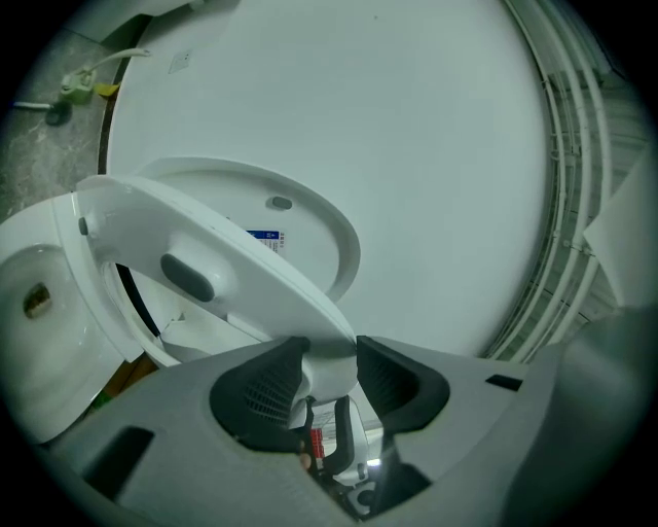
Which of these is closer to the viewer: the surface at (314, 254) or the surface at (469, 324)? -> The surface at (314, 254)
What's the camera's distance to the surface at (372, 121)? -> 0.300 m
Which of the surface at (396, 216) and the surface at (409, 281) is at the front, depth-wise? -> The surface at (396, 216)
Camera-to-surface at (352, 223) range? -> 0.385 m
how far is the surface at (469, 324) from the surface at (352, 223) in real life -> 1.301 m
